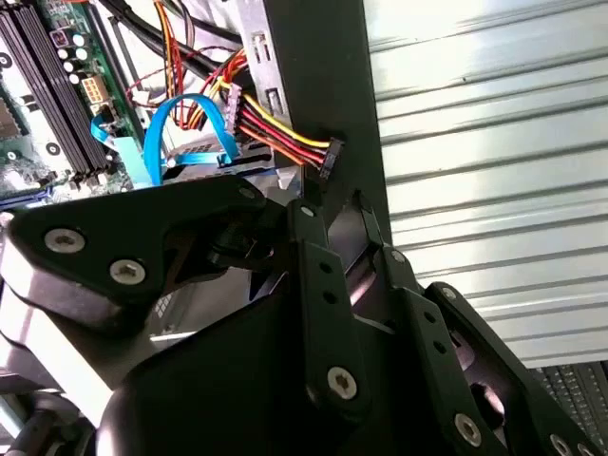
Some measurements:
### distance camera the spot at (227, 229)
About 105 millimeters

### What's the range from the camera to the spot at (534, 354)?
About 480 millimeters

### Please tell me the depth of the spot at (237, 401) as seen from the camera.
About 62 millimeters

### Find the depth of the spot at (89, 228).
About 73 millimeters

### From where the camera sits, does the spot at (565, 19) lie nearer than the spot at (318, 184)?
No

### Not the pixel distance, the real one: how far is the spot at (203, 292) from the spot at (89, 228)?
About 252 millimeters

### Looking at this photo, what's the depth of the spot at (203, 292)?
About 315 millimeters

